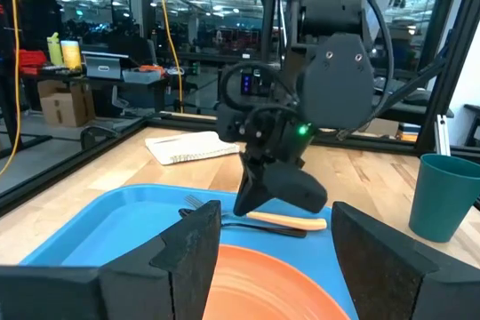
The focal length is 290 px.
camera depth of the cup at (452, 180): 37 centimetres
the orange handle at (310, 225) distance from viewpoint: 40 centimetres
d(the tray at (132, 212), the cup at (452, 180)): 43 centimetres
